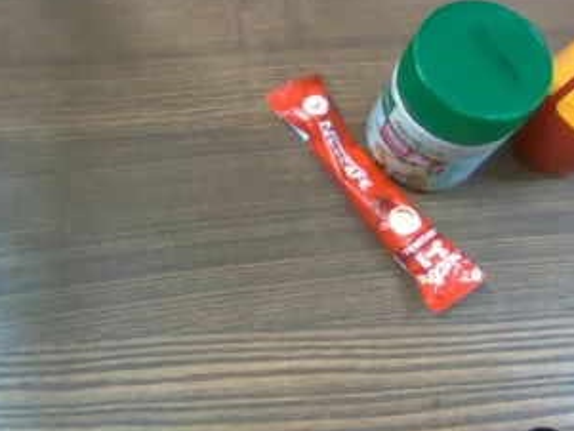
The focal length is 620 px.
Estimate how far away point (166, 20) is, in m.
0.384
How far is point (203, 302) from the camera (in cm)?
32.8
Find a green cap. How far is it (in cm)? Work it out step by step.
Location: (475, 69)
Edge pixels: (434, 134), (514, 14)
Size in pixels = √((514 − 434)² + (134 − 14)²) = 144 px
Physical size ≈ 6.7 cm
Depth = focal length × physical size / size in pixels = 620 × 6.7 / 144 = 28.8 cm
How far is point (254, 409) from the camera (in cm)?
31.2
